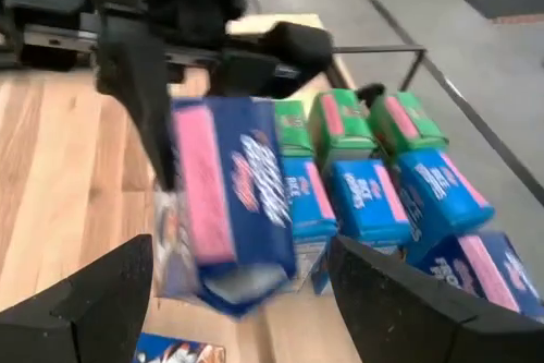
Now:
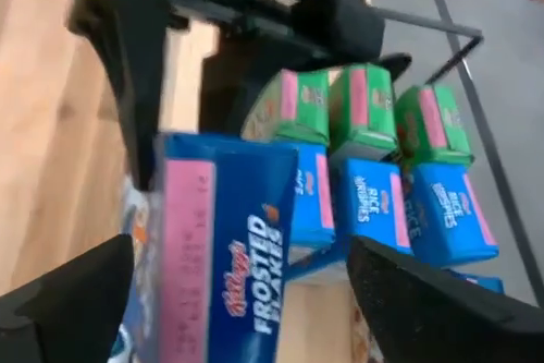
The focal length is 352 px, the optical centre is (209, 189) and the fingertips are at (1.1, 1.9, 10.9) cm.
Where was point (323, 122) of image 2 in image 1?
[307, 139]
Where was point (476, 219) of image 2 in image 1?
[463, 187]
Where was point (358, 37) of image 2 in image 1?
[312, 48]
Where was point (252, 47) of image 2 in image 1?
[231, 73]
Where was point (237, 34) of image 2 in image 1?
[219, 65]
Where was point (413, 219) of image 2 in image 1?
[411, 202]
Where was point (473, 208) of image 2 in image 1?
[458, 178]
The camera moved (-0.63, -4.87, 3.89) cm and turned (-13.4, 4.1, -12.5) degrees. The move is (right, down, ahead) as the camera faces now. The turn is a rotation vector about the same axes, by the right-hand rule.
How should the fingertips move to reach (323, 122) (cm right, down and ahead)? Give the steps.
Same point in image 1: (307, 139)
Lens distortion: small
Without the rotation = (307, 139) rotated by (13.4, -4.1, 12.5) degrees = (303, 74)
Disparity in y = 74 - 122 = -48 px
Pixels from centre = 74 - 189 = -115 px
Depth = (focal length * move down - pixels from centre * move ahead) / disparity = (352 * (-4.87) - (-115) * 3.89) / (-48) = (-1714.24 - (-447.35)) / (-48) = -1266.89 / (-48) = 26.4 cm
Right of the camera = (x - centre x) * depth / focal length = (323 - 209) * 26.4 / 352 = 8.5 cm
Down from the camera = (y - centre y) * depth / focal length = (122 - 189) * 26.4 / 352 = -5.0 cm
Offset = (right, down, depth) - fingertips = (8.5, -5.0, 26.4) - (1.1, 1.9, 10.9) = (7.4, -6.9, 15.5) cm
If I closed now, would that point be between the fingertips? no
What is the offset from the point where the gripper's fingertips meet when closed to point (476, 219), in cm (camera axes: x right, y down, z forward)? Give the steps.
Same point in image 1: (463, 187)
Lens distortion: small
Without the rotation = (463, 187) rotated by (13.4, -4.1, 12.5) degrees = (432, 157)
Disparity in y = 157 - 219 = -62 px
Pixels from centre = 157 - 189 = -32 px
Depth = (focal length * move down - pixels from centre * move ahead) / disparity = (352 * (-4.87) - (-32) * 3.89) / (-62) = (-1714.24 - (-124.48)) / (-62) = -1589.76 / (-62) = 25.6 cm
Right of the camera ~ 19.6 cm
Down from the camera ~ 2.2 cm
Offset = (right, down, depth) - fingertips = (19.6, 2.2, 25.6) - (1.1, 1.9, 10.9) = (18.5, 0.3, 14.7) cm
If I closed now, would that point be between the fingertips? no
